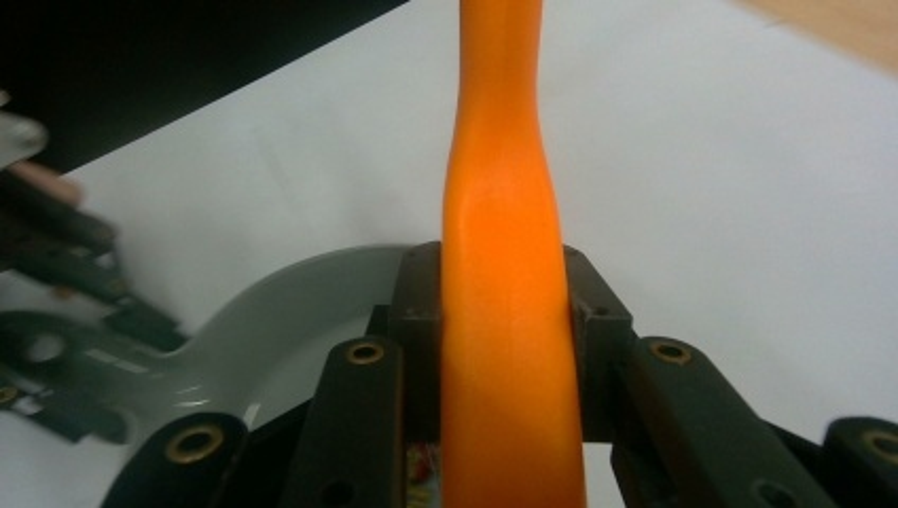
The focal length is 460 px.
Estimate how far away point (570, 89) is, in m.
0.27
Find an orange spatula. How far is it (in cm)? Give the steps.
Pixel: (498, 318)
Edges: (441, 254), (564, 254)
Size in the image = 564 - 441 = 123 px
Physical size ≈ 2.3 cm
Depth = focal length * physical size / size in the image = 460 * 2.3 / 123 = 8.6 cm
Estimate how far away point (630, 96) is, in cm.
26.1
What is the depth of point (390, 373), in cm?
6.7
